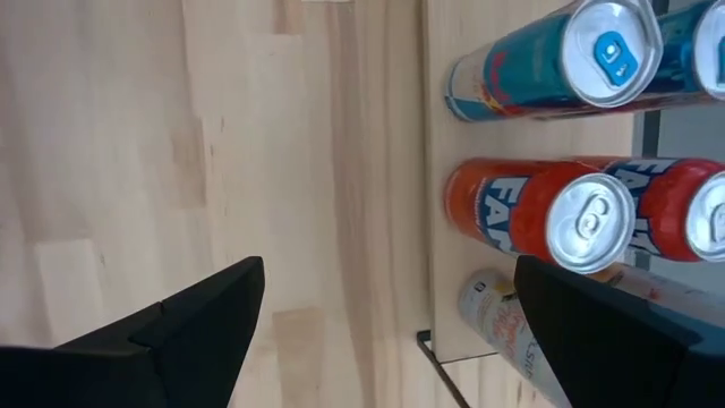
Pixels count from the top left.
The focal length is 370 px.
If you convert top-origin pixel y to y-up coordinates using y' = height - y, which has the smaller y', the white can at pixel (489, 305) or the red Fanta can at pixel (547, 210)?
the white can
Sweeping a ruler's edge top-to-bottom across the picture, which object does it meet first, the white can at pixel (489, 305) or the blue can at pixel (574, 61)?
the blue can
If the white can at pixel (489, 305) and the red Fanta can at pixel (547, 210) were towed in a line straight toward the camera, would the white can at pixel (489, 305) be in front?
no
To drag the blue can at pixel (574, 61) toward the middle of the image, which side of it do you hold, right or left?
left
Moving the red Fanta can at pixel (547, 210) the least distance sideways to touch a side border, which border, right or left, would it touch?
right
